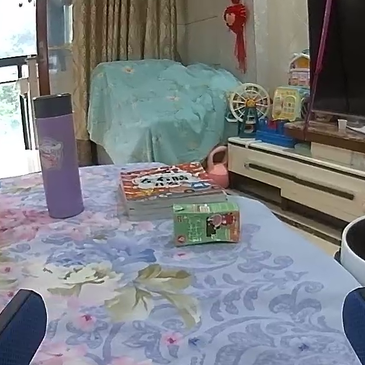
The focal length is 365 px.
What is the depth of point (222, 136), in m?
2.09
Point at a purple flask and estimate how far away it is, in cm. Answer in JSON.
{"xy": [59, 156], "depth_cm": 51.6}
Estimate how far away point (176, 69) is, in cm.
235.1
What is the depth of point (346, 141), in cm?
141.7
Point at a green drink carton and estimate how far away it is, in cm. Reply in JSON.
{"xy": [207, 224], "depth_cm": 45.0}
